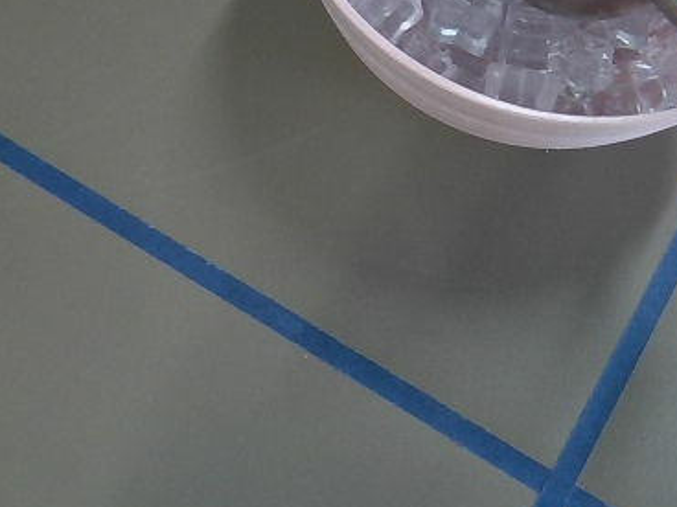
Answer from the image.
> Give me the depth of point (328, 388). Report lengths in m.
0.332 m
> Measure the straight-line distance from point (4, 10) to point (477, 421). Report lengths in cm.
26.1 cm
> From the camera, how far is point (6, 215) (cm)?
34.6 cm
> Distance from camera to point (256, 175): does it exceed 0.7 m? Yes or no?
no
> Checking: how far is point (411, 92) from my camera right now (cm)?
29.0 cm
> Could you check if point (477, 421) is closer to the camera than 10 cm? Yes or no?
no
